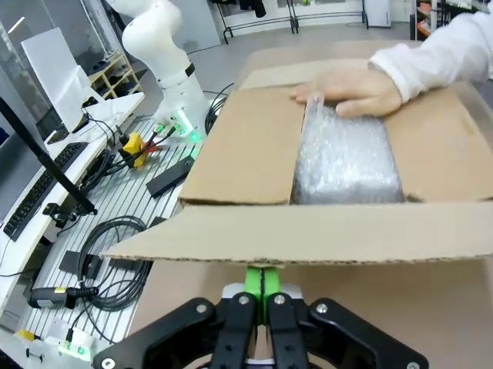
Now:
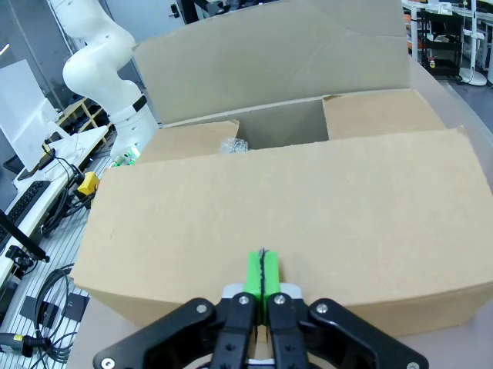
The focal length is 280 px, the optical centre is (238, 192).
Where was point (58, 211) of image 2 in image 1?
[102, 169]
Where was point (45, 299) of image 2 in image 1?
[89, 252]
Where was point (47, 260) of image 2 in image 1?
[95, 213]
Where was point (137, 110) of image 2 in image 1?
[188, 75]
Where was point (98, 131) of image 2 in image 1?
[134, 98]
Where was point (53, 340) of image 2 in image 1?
[100, 291]
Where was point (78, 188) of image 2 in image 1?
[124, 147]
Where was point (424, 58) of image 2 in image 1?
hidden
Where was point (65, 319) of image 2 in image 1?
[114, 269]
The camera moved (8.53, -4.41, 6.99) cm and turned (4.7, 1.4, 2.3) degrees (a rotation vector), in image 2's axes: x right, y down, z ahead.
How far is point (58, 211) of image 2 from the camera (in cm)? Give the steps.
In image 1: (102, 169)
Lens distortion: too large to triangulate
Depth by eye ≈ 70.3 cm
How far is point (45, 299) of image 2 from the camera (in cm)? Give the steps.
In image 1: (89, 252)
Lens distortion: too large to triangulate
Depth by eye ≈ 52.0 cm
